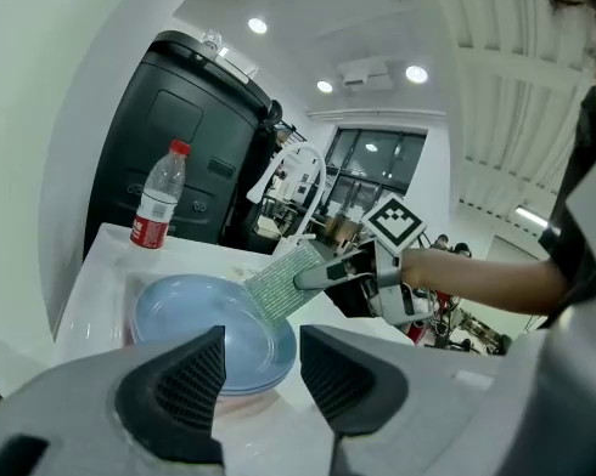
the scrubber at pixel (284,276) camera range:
0.280 metres.
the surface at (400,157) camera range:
5.244 metres.
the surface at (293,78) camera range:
5.240 metres.
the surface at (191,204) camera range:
0.584 metres.
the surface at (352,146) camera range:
6.305 metres.
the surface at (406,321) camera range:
0.203 metres.
